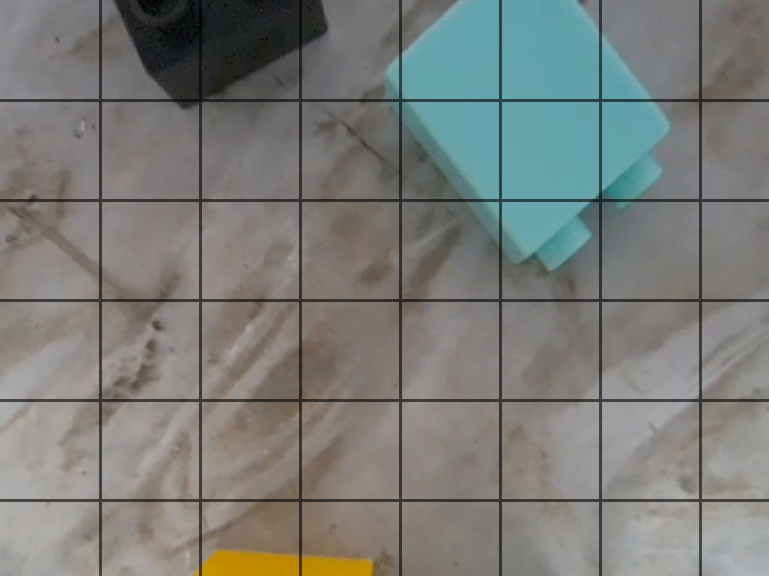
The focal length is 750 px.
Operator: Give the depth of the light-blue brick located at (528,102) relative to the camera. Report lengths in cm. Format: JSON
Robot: {"value_cm": 12.6}
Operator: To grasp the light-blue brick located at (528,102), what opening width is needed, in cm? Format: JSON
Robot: {"value_cm": 3.4}
